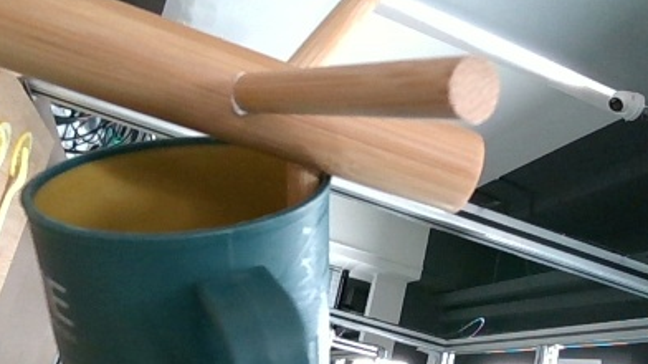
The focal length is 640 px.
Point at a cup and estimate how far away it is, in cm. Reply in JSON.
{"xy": [181, 249], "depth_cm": 14.2}
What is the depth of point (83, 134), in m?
1.137
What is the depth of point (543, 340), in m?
1.603
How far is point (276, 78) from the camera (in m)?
0.139
